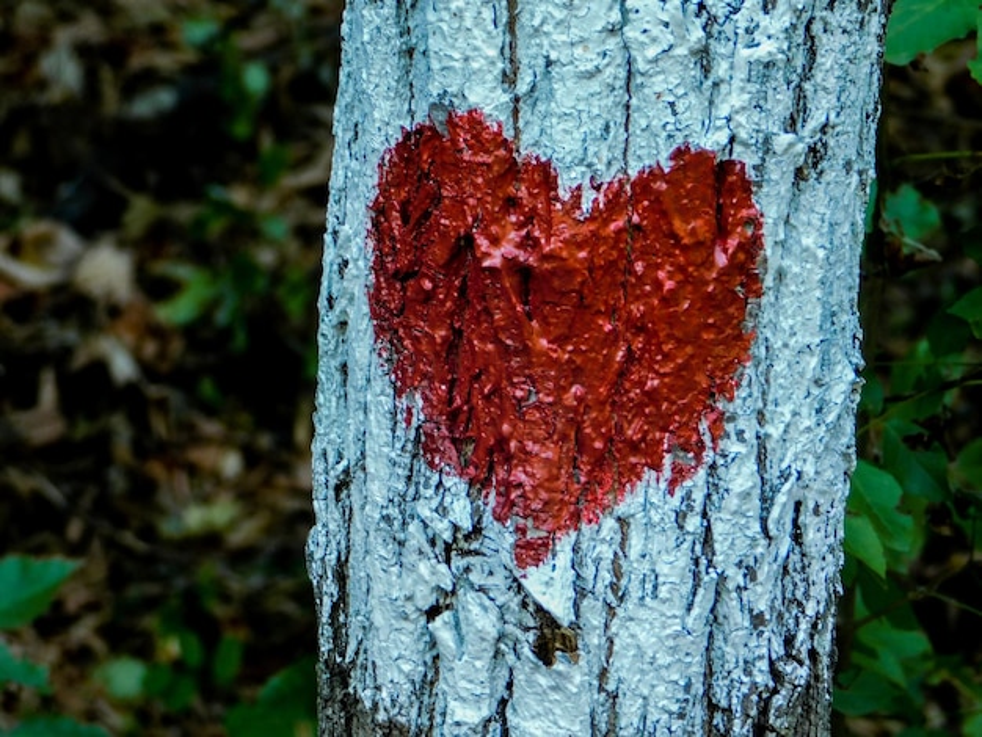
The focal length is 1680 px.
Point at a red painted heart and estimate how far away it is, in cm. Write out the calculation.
Pixel: (559, 319)
Edge pixels: (386, 156), (703, 453)
Apparent span = √((703 - 386)² + (453 - 156)²) = 434 px
Real span ≈ 16.2 cm
Depth = focal length × real span / apparent span = 1680 × 16.2 / 434 = 62.7 cm
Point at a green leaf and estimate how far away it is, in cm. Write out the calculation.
Pixel: (882, 505)
Edge pixels: (858, 463), (905, 551)
Apparent span = √((905 - 858)² + (551 - 463)²) = 100 px
Real span ≈ 4.5 cm
Depth = focal length × real span / apparent span = 1680 × 4.5 / 100 = 75.6 cm
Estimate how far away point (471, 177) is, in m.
0.618
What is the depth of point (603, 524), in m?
0.638
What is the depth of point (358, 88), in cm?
64.8
